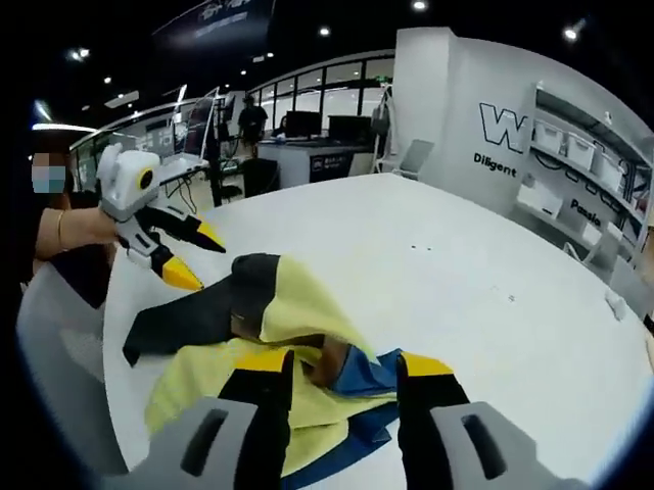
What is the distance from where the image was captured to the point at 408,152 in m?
2.019

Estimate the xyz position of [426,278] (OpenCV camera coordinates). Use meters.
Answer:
(0.151, 0.039, 0.346)

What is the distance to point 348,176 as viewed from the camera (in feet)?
7.708

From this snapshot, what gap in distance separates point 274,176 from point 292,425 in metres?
2.468

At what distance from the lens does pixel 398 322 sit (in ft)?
0.867

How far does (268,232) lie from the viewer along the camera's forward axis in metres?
0.444

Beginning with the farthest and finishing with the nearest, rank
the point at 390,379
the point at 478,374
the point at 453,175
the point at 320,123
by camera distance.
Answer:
1. the point at 320,123
2. the point at 453,175
3. the point at 478,374
4. the point at 390,379

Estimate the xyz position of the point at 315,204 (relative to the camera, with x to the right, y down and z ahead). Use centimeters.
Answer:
(-6.3, -14.1, 58.7)

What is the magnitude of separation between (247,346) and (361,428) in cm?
13.9

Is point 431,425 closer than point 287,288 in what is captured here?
Yes

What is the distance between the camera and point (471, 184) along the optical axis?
6.604 feet

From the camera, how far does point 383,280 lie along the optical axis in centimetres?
33.6

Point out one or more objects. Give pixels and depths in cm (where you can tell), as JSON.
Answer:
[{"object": "grey chair", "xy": [56, 356]}, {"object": "black sleeve", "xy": [189, 316], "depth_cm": 22.6}]

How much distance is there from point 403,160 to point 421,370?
236.1 cm

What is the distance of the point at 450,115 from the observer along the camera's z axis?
1.811 meters

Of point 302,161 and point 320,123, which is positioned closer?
point 302,161

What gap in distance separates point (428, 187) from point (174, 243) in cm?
99.2

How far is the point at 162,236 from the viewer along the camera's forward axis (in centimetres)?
40.6
